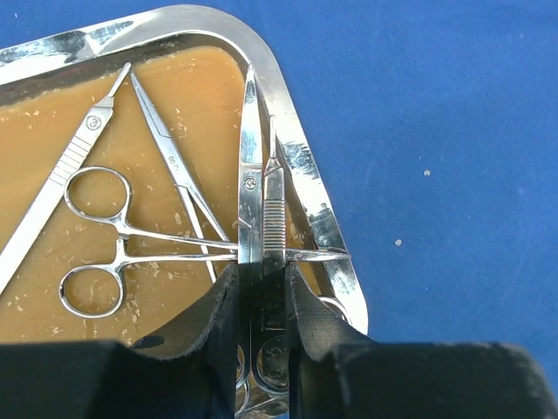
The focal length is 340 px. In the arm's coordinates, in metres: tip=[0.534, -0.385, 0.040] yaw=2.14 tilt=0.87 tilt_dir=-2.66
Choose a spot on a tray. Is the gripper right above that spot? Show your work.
Tray: pixel (63, 60)
Going straight down, the gripper lands at: (265, 268)
Gap right in the image ≈ -0.083 m
Gap up in the image ≈ 0.087 m
Image right, in the arm's axes = (cos(yaw), sin(yaw)) = (cos(2.14), sin(2.14)) = (-0.539, 0.842)
Image up, in the arm's axes = (-sin(yaw), cos(yaw)) = (-0.842, -0.539)
Move = gap right × image right + gap up × image up = -0.083 × (-0.539, 0.842) + 0.087 × (-0.842, -0.539) = (-0.029, -0.117) m
Target = tip + move = (0.534, -0.385) + (-0.029, -0.117) = (0.505, -0.502) m
Length of the move = √((-0.029)² + (-0.117)²) = 0.121 m
Lined up (within 0.02 m)? 0.121 ≥ 0.02, so no
